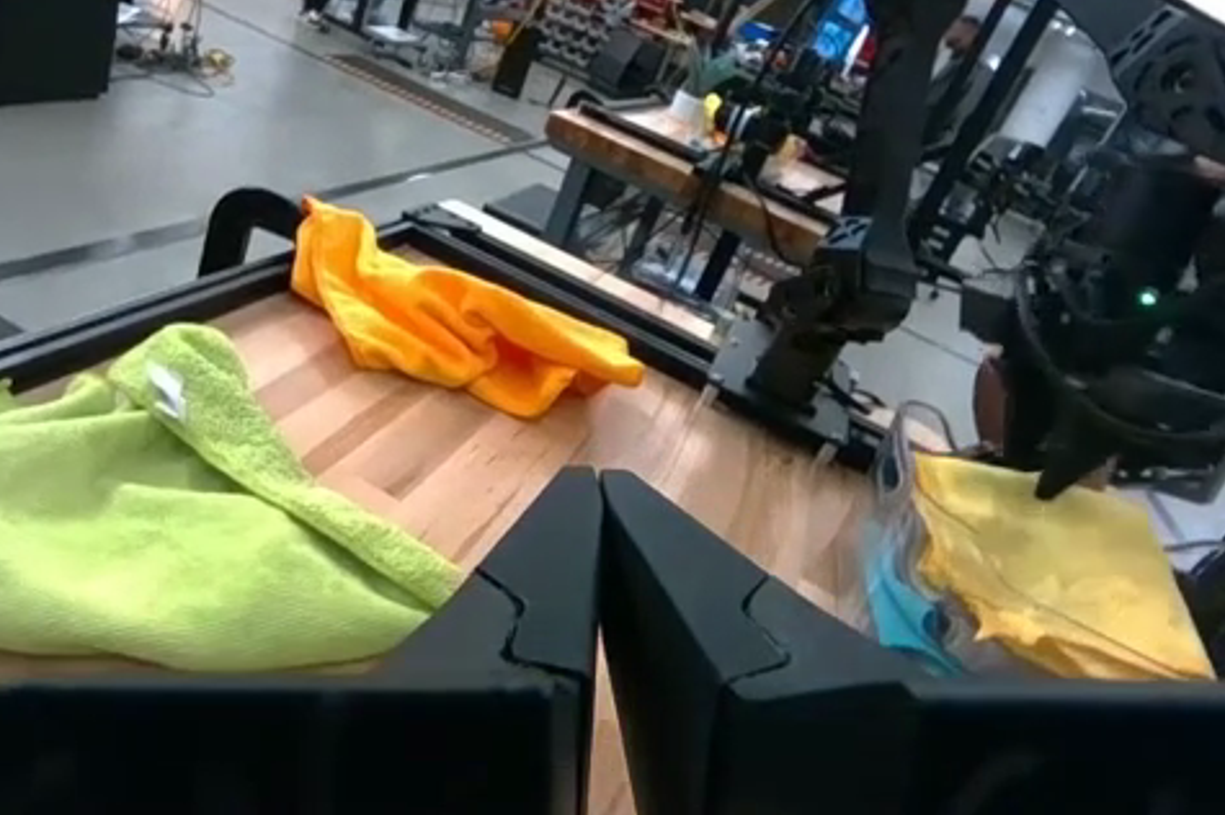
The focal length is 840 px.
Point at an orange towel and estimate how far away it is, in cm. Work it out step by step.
Position in the image: (434, 323)
Endpoints: (430, 381), (479, 278)
Apparent size = √((479 - 430)² + (381 - 278)²) = 114 px
Actual size ≈ 7.7 cm
Depth = focal length × actual size / apparent size = 840 × 7.7 / 114 = 56.7 cm
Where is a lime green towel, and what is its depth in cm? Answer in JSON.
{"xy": [107, 522], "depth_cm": 34.3}
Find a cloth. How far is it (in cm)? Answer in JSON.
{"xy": [1053, 566], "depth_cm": 47.9}
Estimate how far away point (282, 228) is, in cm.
63.4
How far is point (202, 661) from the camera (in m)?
0.304
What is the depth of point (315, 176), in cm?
325.5
